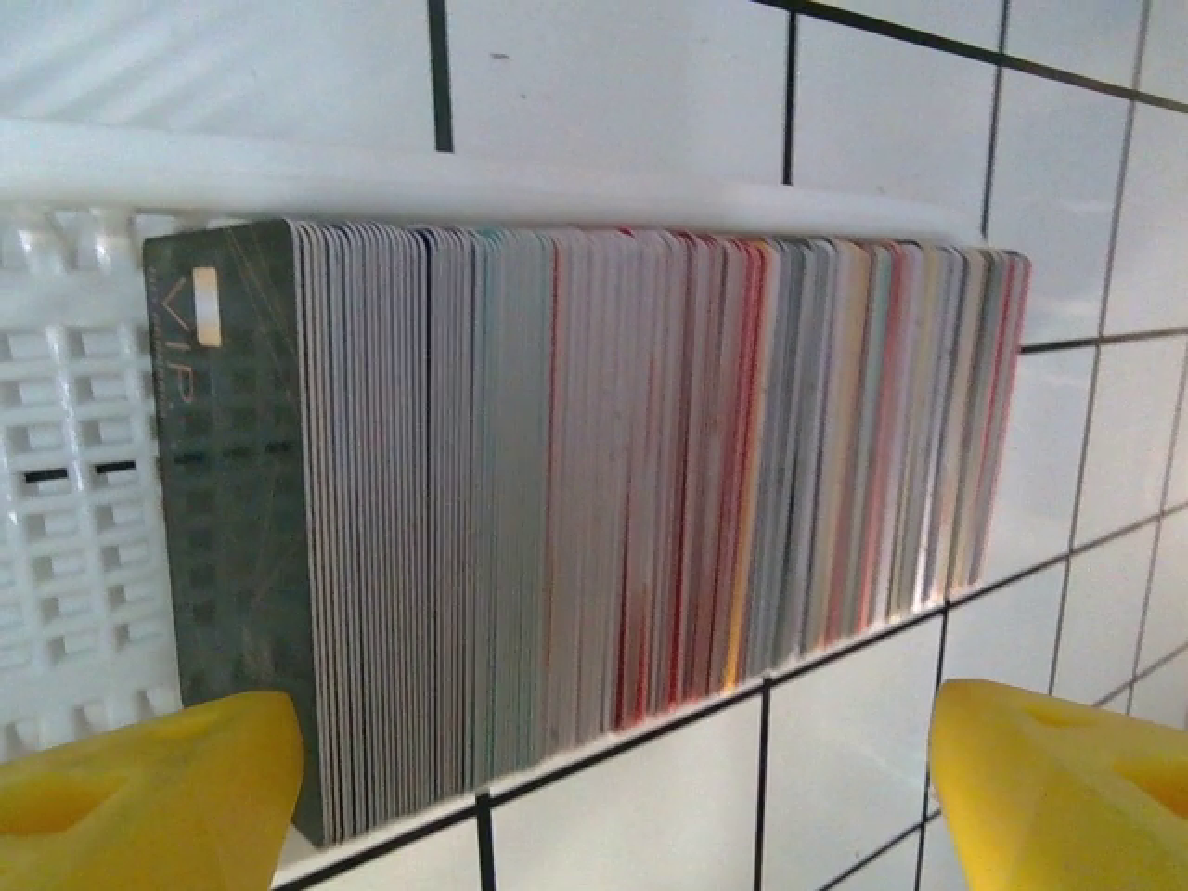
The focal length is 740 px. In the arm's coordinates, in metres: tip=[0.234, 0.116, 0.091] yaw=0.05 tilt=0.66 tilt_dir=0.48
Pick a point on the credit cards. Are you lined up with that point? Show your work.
Credit cards: pixel (594, 502)
Where the gripper would land if it went straight down: (522, 657)
Gap right in the picture ~ 0.014 m
Gap up in the picture ~ 0.022 m
Picture right, in the arm's axes = (cos(yaw), sin(yaw)) = (cos(0.05), sin(0.05)) = (0.999, 0.050)
Picture up, in the arm's axes = (-sin(yaw), cos(yaw)) = (-0.050, 0.999)
Move = gap right * picture right + gap up * picture up = 0.014 * (0.999, 0.050) + 0.022 * (-0.050, 0.999) = (0.013, 0.023) m
Goal = tip + move = (0.234, 0.116) + (0.013, 0.023) = (0.247, 0.139) m
Length of the move = sqrt(0.013**2 + 0.023**2) = 0.026 m
Lined up (within 0.02 m)? 0.026 >= 0.02, so no
